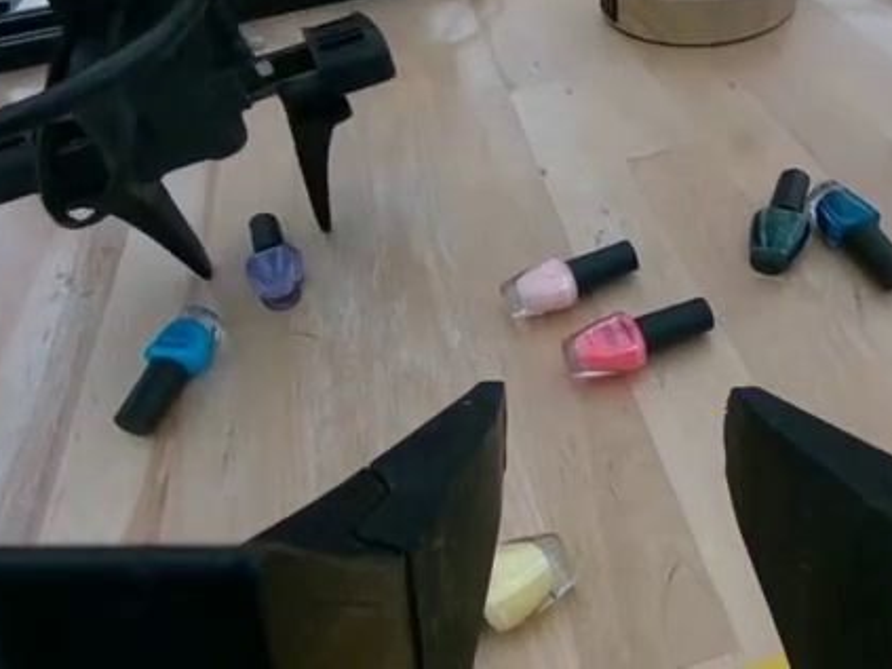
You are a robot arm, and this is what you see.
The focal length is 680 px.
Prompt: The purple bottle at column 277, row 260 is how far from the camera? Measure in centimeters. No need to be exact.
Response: Approximately 33 cm

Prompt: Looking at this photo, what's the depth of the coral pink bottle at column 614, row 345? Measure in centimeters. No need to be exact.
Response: Approximately 27 cm

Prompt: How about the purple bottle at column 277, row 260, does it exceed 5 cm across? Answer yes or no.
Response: No

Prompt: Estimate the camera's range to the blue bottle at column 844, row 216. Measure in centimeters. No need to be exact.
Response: Approximately 31 cm

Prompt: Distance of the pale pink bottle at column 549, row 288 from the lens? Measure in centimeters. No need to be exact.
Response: Approximately 30 cm

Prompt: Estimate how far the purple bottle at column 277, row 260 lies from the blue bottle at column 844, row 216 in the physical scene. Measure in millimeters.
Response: Approximately 266 mm

